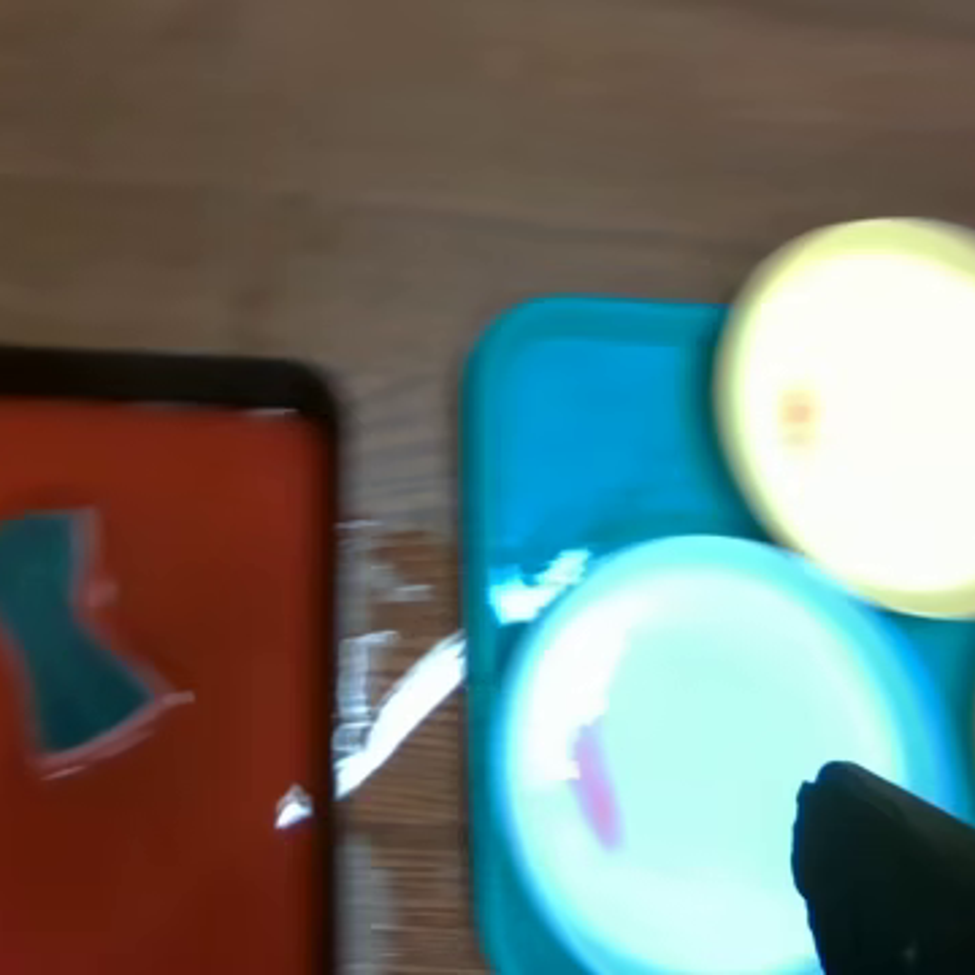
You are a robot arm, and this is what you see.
The gap between the jaw tips and the plate at (908, 388) is about 42.3 centimetres.
